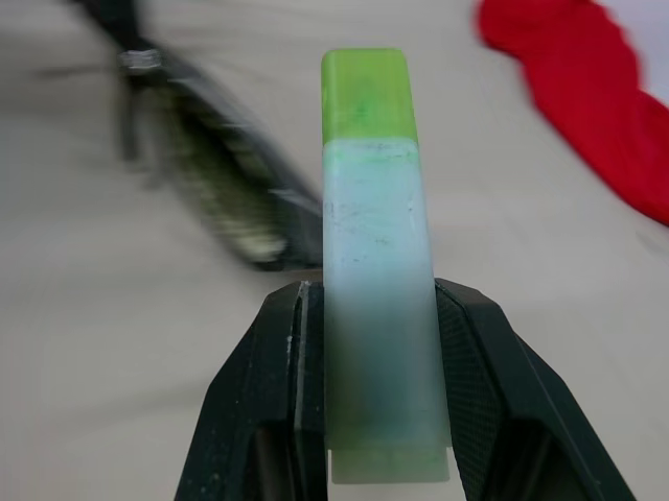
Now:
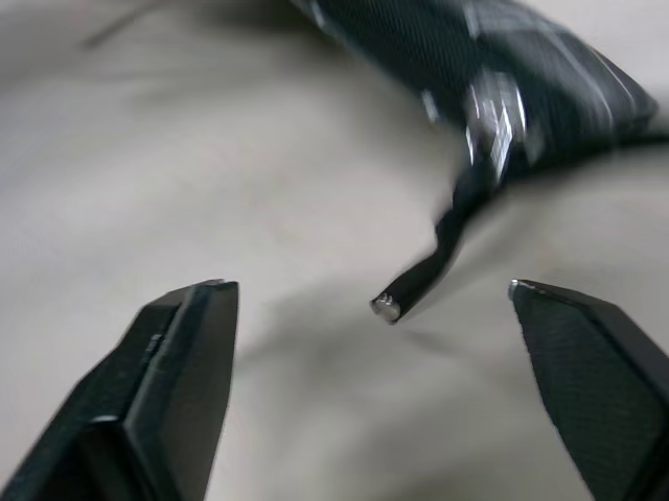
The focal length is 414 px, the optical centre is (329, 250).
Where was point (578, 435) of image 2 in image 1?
on the gripper
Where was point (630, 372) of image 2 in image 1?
on the gripper
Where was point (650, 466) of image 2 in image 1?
on the gripper
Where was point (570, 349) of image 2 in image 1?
on the gripper
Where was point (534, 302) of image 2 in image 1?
on the gripper
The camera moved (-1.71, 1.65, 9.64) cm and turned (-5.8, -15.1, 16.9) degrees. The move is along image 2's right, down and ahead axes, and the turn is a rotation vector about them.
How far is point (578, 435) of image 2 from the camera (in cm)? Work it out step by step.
In image 1: it moves with the camera, so can't triangulate
Depth by eye: about 7.5 cm
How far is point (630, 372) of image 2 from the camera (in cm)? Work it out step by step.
In image 1: it moves with the camera, so can't triangulate
Depth by eye: about 6.3 cm
